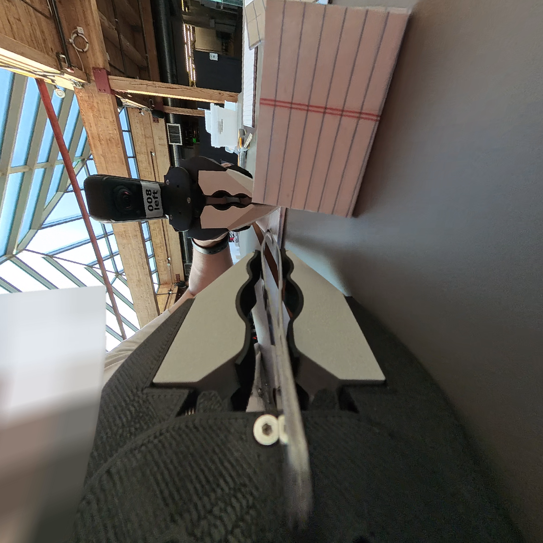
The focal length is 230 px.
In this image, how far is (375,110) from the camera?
82 mm

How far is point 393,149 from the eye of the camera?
0.258 ft

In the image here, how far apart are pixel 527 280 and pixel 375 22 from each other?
0.086 meters

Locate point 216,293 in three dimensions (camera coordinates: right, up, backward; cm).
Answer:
(-2.3, -0.9, -9.7)

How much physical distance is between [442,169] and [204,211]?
0.753ft

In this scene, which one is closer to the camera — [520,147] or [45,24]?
[520,147]

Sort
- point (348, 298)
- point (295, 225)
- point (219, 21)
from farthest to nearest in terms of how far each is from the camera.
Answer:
point (219, 21), point (295, 225), point (348, 298)

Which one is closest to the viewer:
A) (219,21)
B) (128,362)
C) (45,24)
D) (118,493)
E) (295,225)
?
(118,493)

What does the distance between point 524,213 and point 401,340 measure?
0.048 m

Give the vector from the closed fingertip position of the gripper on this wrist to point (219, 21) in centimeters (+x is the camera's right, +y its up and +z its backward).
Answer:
(-111.6, 540.5, -478.1)

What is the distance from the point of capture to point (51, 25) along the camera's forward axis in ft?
11.340

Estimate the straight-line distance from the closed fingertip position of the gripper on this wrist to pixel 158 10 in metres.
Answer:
7.884

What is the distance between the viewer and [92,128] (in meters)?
4.221

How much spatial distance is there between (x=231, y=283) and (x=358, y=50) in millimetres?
95

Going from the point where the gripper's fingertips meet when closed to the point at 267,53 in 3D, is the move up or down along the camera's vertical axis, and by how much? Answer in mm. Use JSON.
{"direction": "up", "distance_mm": 63}

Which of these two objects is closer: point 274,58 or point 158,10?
point 274,58

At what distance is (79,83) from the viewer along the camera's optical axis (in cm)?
379.7

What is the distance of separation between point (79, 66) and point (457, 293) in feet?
19.685

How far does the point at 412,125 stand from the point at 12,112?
21.756 ft

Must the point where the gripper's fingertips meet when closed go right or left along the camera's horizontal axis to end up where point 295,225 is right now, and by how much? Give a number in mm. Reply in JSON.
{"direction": "right", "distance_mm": 21}

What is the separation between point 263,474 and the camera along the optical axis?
0.044m

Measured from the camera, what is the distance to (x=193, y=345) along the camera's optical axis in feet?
0.244

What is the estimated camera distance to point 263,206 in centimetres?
21.2

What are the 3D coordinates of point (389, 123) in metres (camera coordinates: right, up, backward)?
(0.041, 0.052, -0.080)

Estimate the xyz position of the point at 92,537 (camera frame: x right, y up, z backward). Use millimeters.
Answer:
(-29, -44, -37)

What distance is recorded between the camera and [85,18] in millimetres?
3571
